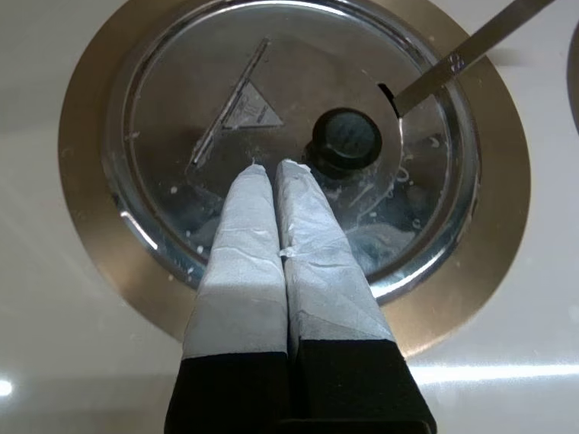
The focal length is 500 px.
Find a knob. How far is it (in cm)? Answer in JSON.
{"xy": [347, 141], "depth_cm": 30.6}
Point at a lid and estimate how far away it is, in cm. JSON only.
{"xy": [211, 66], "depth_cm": 34.8}
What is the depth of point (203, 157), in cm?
32.3
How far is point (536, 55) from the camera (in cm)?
37.0
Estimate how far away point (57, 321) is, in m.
0.280
